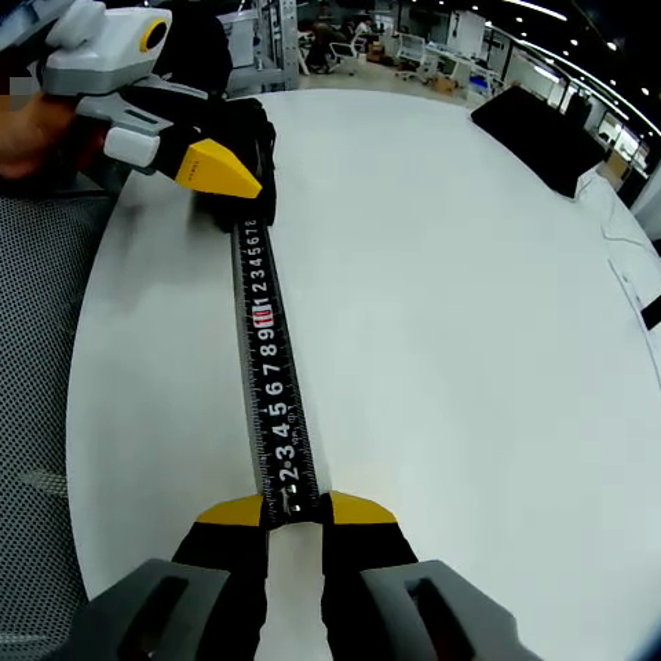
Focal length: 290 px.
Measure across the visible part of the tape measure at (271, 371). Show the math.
Real size ≈ 2.3 cm
Edges: (244, 376), (293, 368)
Size in the image = √((293 − 244)² + (376 − 368)²) = 50 px
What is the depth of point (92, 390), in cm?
14.9
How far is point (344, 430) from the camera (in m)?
0.139
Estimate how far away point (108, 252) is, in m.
0.196
